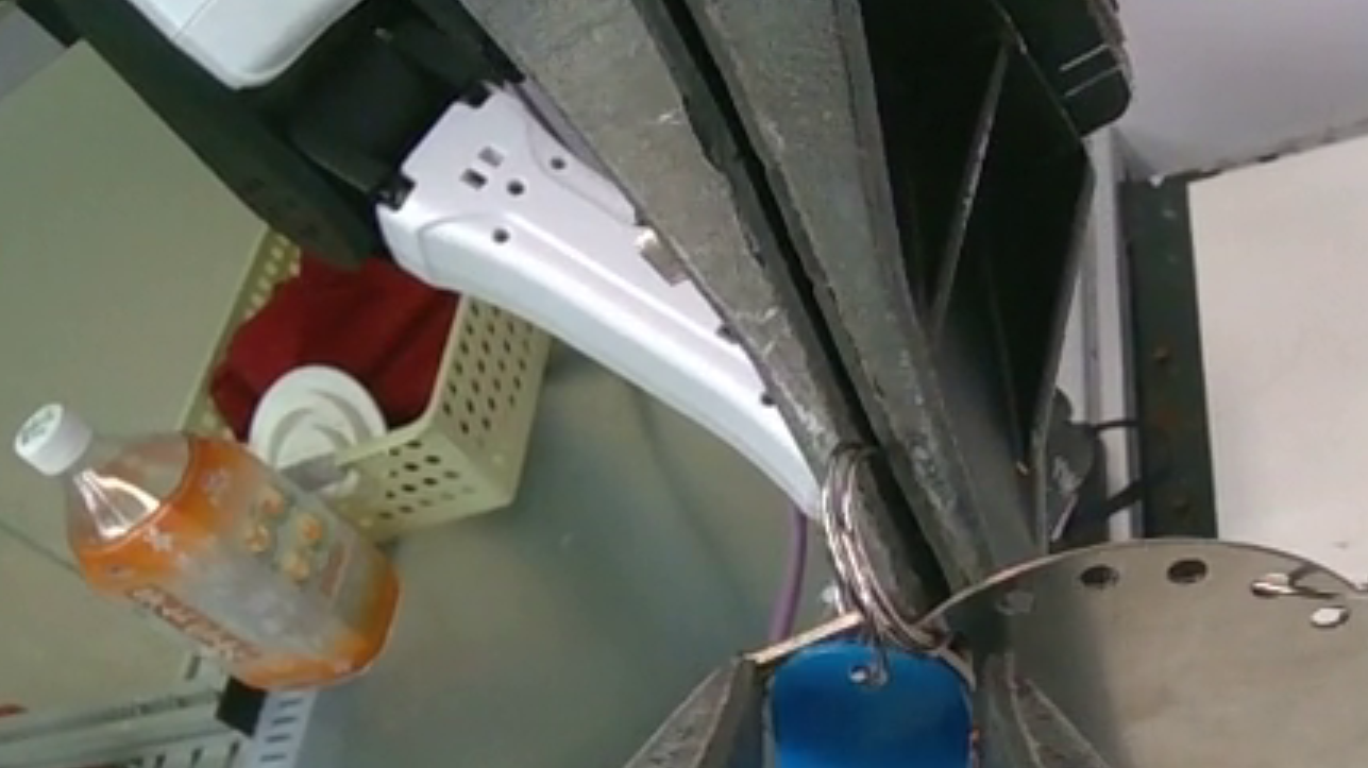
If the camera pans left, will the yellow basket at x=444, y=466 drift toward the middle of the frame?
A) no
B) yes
B)
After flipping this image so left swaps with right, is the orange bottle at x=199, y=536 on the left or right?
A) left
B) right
B)
